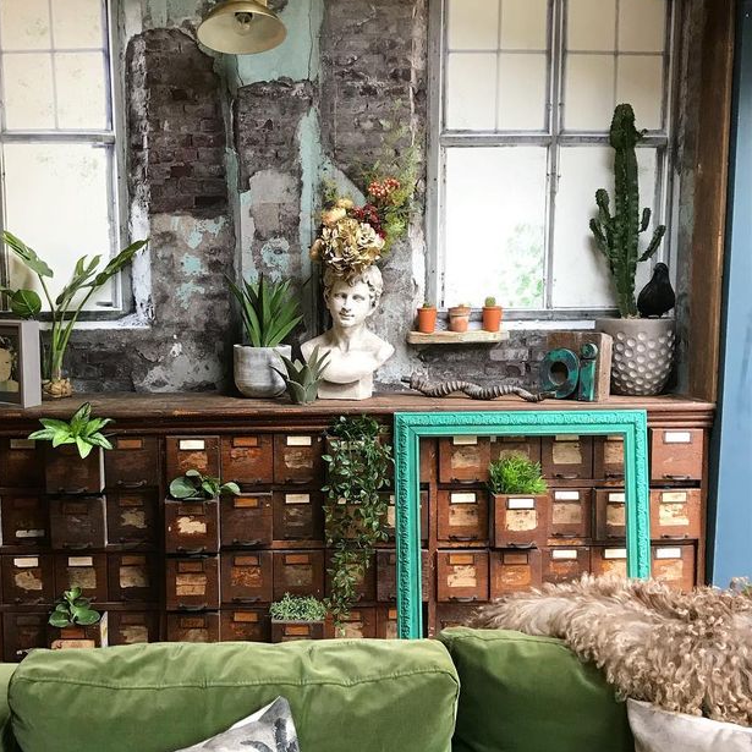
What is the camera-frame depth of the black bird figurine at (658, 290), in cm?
338.3
